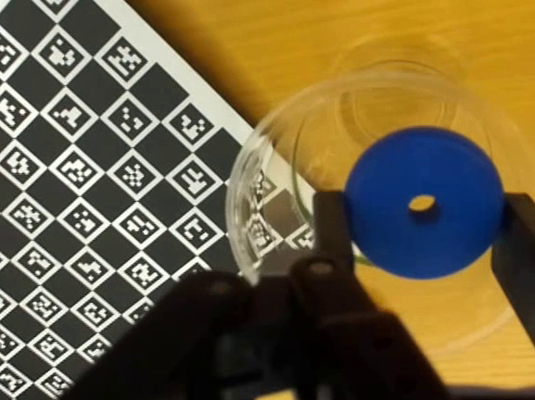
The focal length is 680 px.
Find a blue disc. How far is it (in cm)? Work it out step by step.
Pixel: (423, 243)
Edges: (348, 202), (502, 202)
Apparent size = 502 - 348 = 154 px
Real size: about 3.7 cm
Depth = focal length * real size / apparent size = 680 * 3.7 / 154 = 16.3 cm
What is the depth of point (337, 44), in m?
0.294
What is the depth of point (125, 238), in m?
0.335
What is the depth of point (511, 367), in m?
0.343
